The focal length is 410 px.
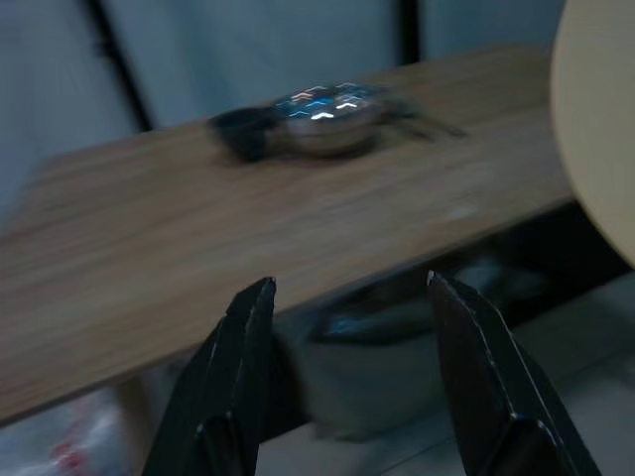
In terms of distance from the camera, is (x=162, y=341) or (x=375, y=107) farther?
(x=375, y=107)

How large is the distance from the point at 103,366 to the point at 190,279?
3.98 inches

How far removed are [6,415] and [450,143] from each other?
0.499m

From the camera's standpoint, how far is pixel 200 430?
2.57 inches

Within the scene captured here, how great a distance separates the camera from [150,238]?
1.444 feet

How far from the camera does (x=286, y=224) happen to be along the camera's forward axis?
41.7 cm

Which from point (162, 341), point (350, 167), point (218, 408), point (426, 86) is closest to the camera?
point (218, 408)

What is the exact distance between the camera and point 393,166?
0.486m

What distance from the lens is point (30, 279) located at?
0.409 meters

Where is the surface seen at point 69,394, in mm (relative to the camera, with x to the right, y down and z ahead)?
(-174, 108, 277)

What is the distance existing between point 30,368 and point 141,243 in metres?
0.165

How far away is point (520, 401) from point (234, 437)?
0.160 ft

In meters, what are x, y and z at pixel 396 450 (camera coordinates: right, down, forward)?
(0.155, 0.454, 0.858)

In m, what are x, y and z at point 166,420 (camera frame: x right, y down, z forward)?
(-0.027, 0.032, 0.069)

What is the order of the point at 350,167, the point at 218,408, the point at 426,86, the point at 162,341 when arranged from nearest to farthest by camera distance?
the point at 218,408 < the point at 162,341 < the point at 350,167 < the point at 426,86

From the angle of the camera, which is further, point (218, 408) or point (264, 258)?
point (264, 258)

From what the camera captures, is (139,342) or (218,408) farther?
(139,342)

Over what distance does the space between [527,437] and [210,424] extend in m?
0.052

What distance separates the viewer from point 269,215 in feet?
1.442

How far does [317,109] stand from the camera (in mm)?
571

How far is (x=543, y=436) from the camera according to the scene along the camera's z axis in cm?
6.6

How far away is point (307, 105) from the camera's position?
0.591 metres

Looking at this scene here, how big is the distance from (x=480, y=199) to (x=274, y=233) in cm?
20.3
